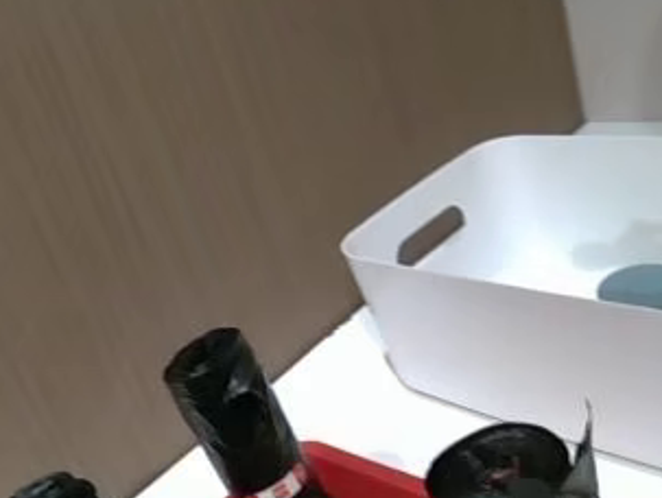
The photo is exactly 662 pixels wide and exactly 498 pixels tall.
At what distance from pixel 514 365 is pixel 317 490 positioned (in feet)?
0.511

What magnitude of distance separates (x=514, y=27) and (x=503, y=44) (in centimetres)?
2.5

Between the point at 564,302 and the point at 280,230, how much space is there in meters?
0.274

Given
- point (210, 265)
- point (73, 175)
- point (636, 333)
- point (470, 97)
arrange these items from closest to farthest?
point (636, 333) → point (73, 175) → point (210, 265) → point (470, 97)

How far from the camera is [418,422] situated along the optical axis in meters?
0.584

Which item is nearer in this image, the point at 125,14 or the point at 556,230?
the point at 125,14

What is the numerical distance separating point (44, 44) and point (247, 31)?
162 millimetres

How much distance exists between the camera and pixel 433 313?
1.768 ft

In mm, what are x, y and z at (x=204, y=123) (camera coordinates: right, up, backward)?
(-91, 90, -611)

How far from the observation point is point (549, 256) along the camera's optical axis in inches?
27.41

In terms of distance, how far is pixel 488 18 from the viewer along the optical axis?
0.837 m

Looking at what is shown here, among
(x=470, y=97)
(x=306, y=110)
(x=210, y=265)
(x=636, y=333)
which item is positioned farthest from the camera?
(x=470, y=97)

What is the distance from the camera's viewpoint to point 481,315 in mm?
509

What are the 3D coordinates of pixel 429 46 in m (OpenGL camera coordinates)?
(0.088, 0.182, -0.779)

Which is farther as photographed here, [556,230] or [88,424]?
[556,230]

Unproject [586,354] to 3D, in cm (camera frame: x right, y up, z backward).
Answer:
(13.7, -5.7, -46.9)

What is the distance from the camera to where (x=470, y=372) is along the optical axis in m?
0.550

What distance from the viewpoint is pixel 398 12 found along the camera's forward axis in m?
0.746

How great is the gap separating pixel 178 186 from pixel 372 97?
0.692 feet

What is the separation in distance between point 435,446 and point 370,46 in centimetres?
34.2

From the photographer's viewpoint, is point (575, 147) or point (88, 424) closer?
point (88, 424)

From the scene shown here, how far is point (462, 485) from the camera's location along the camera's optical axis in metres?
0.275

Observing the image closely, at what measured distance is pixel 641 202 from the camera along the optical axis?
0.630 metres
